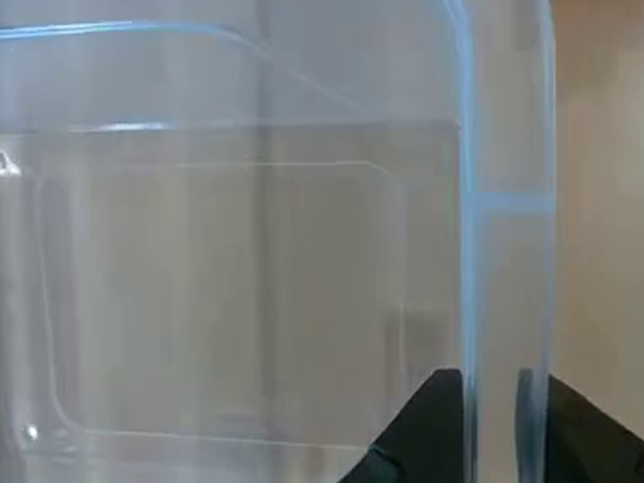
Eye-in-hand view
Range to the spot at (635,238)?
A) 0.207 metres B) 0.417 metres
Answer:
A
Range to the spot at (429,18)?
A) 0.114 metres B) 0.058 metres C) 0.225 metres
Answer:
C
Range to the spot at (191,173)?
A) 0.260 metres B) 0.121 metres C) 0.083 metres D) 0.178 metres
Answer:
A
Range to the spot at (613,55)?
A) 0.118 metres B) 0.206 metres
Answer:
B
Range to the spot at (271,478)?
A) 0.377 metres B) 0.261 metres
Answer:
B
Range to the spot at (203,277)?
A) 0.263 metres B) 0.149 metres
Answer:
A
